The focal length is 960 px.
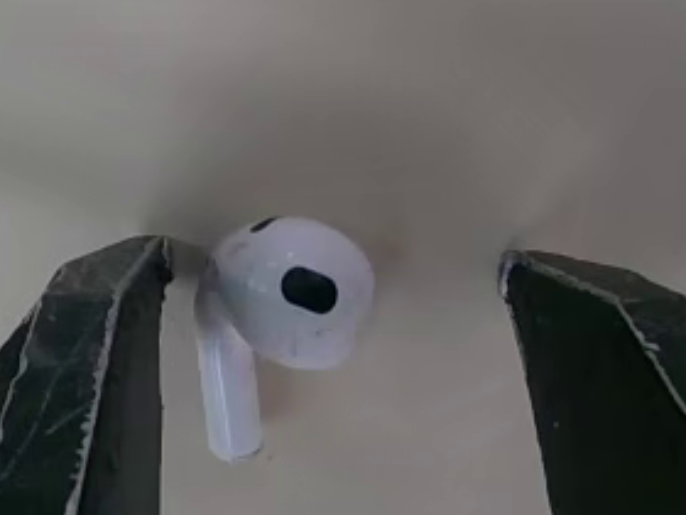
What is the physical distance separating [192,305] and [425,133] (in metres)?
0.03

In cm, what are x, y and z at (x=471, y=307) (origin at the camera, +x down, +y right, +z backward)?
(0.5, 1.4, -11.0)

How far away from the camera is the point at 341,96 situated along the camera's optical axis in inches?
4.00

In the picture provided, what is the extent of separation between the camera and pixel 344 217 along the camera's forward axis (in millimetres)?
105

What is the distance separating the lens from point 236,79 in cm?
10.1

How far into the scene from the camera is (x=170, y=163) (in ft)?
0.34

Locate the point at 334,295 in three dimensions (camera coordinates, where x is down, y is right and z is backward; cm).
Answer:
(0.4, -0.1, -10.3)

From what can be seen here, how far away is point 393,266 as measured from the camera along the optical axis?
0.11m

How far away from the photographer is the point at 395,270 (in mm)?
108

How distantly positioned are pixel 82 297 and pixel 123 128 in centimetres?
2.9

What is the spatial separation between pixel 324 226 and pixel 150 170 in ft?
0.07

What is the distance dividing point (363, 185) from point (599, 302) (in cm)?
3.1

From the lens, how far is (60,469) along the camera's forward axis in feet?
0.21

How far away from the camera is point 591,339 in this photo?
8.5 centimetres
